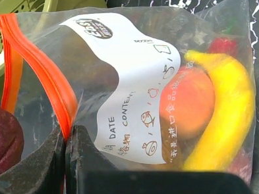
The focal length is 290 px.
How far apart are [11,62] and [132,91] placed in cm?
7.7

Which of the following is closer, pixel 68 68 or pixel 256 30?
pixel 68 68

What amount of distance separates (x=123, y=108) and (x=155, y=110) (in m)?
0.03

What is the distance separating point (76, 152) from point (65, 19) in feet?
0.36

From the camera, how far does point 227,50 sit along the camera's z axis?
33.0 cm

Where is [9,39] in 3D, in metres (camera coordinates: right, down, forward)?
(-0.069, -0.033, 0.157)

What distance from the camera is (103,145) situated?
158 mm

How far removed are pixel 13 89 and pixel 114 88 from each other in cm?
6.9

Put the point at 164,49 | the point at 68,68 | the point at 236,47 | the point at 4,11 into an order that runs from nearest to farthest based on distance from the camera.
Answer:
the point at 68,68 < the point at 164,49 < the point at 236,47 < the point at 4,11

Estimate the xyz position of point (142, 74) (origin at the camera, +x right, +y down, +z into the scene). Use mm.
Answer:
(7, -14, 177)

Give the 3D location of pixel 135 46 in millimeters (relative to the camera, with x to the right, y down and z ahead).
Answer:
(4, -32, 183)

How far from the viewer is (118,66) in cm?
16.7

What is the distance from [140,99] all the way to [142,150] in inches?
1.24

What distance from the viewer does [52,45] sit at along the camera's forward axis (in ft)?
0.51

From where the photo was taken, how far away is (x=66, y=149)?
4.75 inches

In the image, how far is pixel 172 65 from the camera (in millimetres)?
197

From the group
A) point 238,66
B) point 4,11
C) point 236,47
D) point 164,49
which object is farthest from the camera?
point 4,11

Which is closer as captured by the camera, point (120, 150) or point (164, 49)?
point (120, 150)

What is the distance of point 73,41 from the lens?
16.5cm

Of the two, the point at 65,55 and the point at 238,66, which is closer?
the point at 65,55

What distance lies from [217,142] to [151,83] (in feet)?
0.37

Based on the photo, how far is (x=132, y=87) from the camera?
0.17 metres

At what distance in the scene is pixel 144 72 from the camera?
0.585 ft
